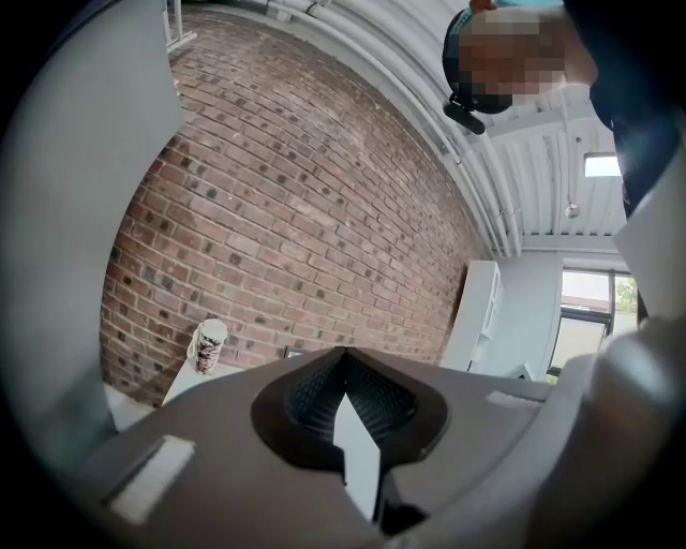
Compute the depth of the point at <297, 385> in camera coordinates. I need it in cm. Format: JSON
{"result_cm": 6}
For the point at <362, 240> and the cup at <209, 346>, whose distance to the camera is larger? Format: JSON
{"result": "point at <362, 240>"}
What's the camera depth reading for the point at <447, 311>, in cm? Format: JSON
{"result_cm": 125}
